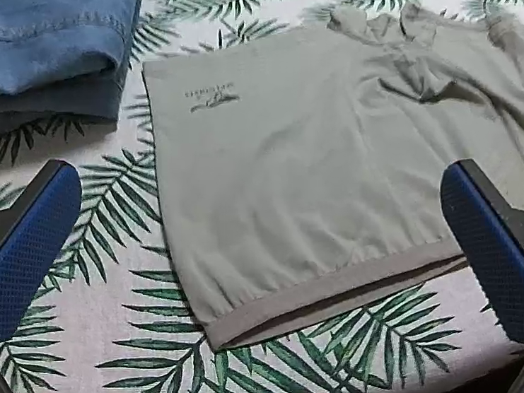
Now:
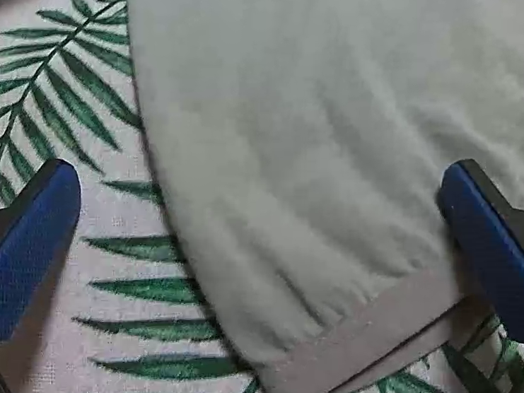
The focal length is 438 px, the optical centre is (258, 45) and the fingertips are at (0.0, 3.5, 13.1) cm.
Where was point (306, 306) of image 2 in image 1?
[227, 299]
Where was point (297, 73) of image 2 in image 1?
[241, 200]
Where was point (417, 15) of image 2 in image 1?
[316, 169]
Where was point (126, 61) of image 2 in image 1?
[154, 189]
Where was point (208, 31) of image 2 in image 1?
[198, 176]
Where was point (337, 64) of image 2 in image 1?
[262, 197]
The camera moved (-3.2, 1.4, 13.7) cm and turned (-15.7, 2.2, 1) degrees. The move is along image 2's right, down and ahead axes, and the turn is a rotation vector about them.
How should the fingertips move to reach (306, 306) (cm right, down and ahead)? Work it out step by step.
Match in image 1: (227, 299)
Lens distortion: too large to triangulate
Estimated depth ≈ 8.8 cm
Right of the camera ≈ 1.1 cm
Down from the camera ≈ 6.1 cm
Offset = (right, down, depth) − fingertips = (1.1, 6.1, 8.8) − (0.0, 3.5, 13.1) = (1.1, 2.6, -4.3) cm
If I closed now, would that point be between the fingertips? maybe
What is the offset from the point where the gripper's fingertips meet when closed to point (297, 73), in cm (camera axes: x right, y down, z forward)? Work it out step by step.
Match in image 1: (241, 200)
Lens distortion: small
Corrected for the turn = (241, 200) rotated by (15.7, -2.2, -1) degrees = (227, 75)
Parallax in x = 227 − 297 = -70 px
Pixels from centre = 227 − 258 = -31 px
Depth = (focal length × move right − pixels from centre × move ahead) ÷ parallax = (438 × (-3.2) − (-31) × 13.7) ÷ (-70) = (-1401.6 − (-424.7)) ÷ (-70) = -976.9 ÷ (-70) = 14.0 cm
Right of the camera = (x − centre x) × depth ÷ focal length = (297 − 258) × 14.0 ÷ 438 = 1.2 cm
Down from the camera = (y − centre y) × depth ÷ focal length = (73 − 45) × 14.0 ÷ 438 = 0.9 cm
Offset = (right, down, depth) − fingertips = (1.2, 0.9, 14.0) − (0.0, 3.5, 13.1) = (1.2, -2.6, 0.9) cm
If I closed now, would that point be between the fingertips? no
